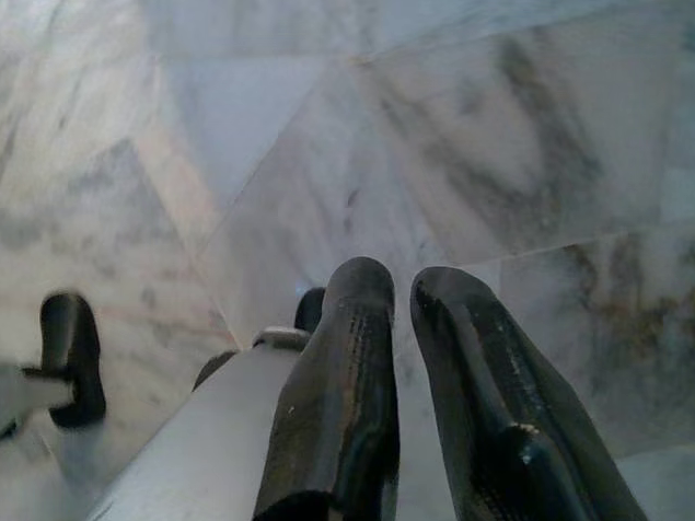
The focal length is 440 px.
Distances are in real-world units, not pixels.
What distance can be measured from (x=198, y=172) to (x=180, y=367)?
0.284m

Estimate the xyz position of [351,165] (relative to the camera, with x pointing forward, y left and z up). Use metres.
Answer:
(0.635, -0.007, 0.137)

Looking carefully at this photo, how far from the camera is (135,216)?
63.4cm

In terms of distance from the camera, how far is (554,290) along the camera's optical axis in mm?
642

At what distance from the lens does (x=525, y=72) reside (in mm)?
633

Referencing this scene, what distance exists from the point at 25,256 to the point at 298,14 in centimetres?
53.1

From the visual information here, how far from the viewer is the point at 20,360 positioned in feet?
2.090

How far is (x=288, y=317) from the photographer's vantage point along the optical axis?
2.089 feet

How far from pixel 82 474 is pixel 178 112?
0.545m

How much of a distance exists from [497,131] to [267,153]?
33.6 cm

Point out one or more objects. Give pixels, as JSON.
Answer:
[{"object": "silver limb", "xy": [206, 436]}]

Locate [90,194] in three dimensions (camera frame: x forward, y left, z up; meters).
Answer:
(0.634, 0.374, 0.096)

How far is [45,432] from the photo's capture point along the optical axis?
0.638 m

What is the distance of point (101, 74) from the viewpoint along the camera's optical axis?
633 millimetres

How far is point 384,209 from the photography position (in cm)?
63.7
